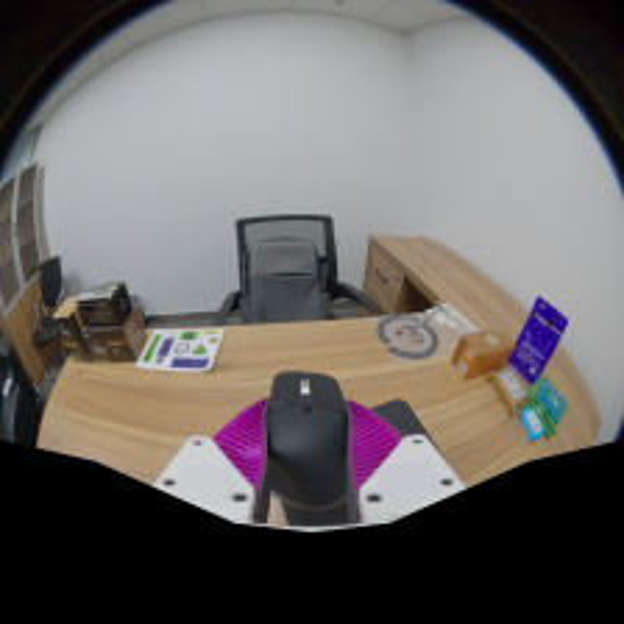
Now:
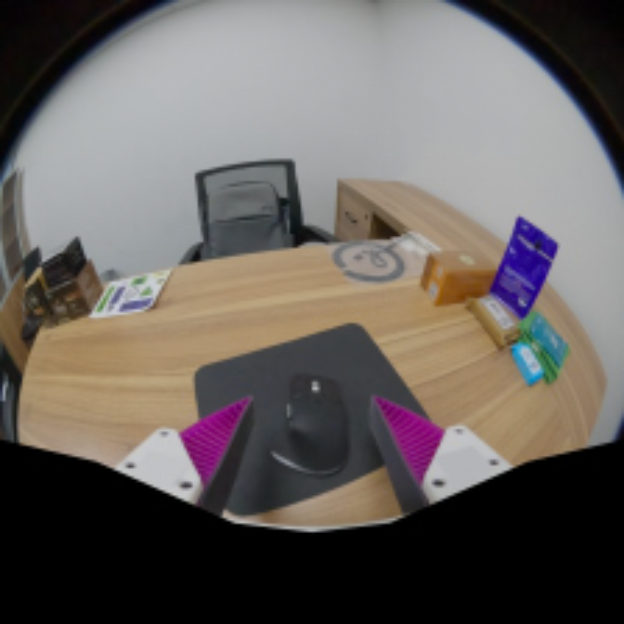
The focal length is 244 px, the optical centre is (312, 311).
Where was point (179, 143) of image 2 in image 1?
[215, 180]
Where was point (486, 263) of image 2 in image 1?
[506, 341]
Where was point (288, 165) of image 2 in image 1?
[327, 221]
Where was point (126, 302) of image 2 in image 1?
[178, 357]
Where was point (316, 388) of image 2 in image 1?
hidden
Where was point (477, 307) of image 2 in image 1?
[496, 380]
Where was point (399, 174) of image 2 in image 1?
[425, 229]
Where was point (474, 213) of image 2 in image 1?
[496, 274]
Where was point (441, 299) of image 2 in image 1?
[468, 375]
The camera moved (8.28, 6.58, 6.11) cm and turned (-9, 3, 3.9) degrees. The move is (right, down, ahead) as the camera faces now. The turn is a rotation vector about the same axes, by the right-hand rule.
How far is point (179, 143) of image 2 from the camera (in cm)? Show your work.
Match in image 1: (215, 180)
Lens distortion: too large to triangulate
Depth ~ 104.4 cm
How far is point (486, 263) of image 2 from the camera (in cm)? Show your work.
Match in image 1: (506, 341)
Lens distortion: too large to triangulate
Depth ~ 39.5 cm
